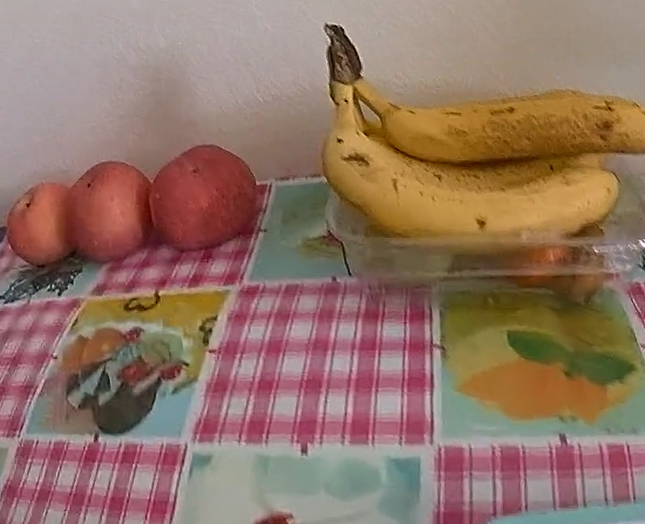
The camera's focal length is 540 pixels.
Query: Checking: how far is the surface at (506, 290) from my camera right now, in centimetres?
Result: 31.2cm
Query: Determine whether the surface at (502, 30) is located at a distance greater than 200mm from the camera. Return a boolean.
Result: true
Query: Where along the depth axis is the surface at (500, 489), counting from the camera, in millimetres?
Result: 215mm
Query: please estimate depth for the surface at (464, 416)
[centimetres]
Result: 24.6cm
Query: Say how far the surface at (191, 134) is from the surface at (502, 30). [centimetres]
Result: 26.1cm
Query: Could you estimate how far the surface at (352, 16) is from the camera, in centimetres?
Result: 37.0cm
